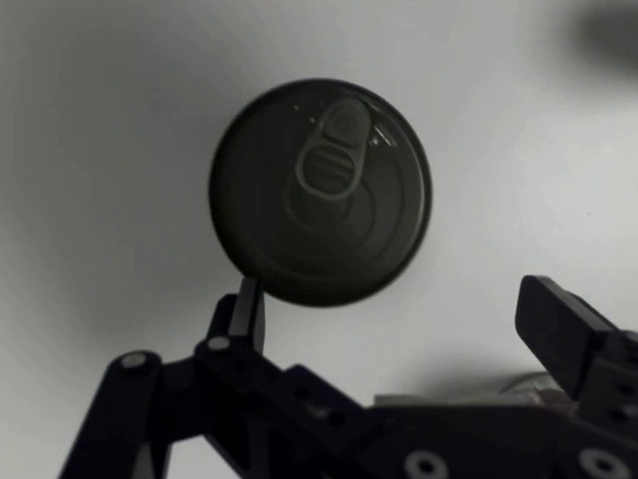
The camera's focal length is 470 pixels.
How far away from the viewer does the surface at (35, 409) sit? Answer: 12.0 in.
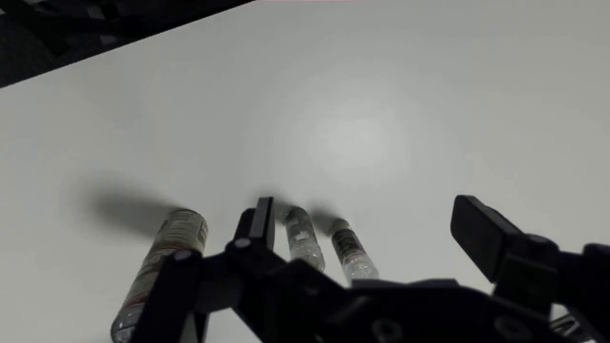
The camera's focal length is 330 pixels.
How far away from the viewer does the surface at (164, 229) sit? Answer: 18.9 in.
